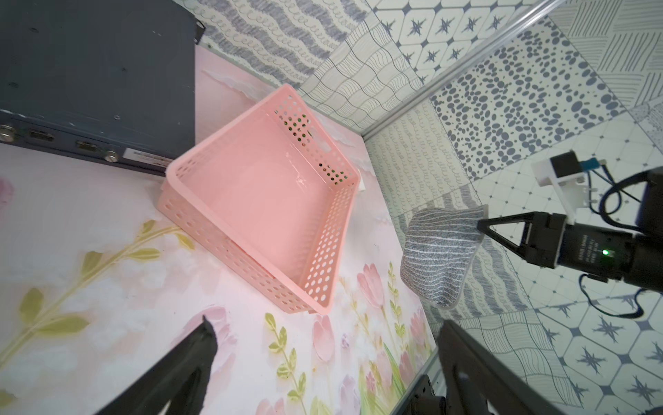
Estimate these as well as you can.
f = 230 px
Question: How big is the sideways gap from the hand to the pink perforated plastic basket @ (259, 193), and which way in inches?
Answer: Left by 4.8 inches.

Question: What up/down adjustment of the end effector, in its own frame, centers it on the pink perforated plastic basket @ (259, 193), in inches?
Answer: Down by 3.3 inches.

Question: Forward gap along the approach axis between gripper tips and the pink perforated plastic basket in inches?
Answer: 12.3 inches.

